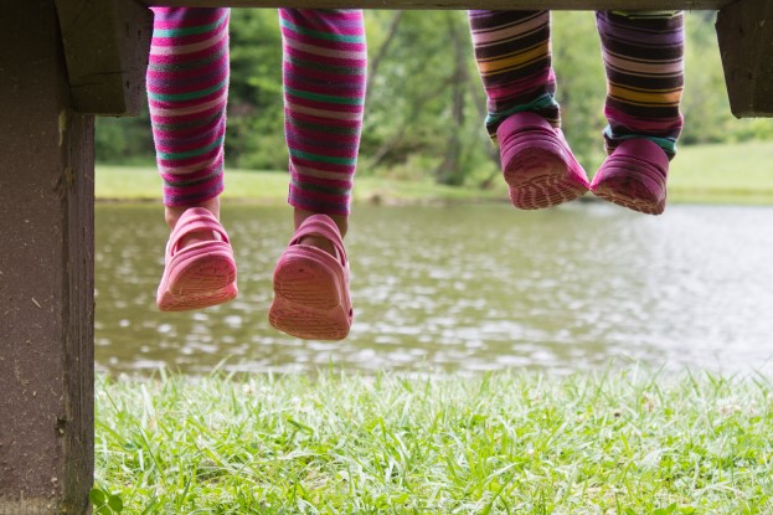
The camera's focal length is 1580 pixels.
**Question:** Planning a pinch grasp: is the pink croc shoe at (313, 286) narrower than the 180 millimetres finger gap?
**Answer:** yes

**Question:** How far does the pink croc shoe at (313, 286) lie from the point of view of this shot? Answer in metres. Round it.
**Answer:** approximately 1.64 metres

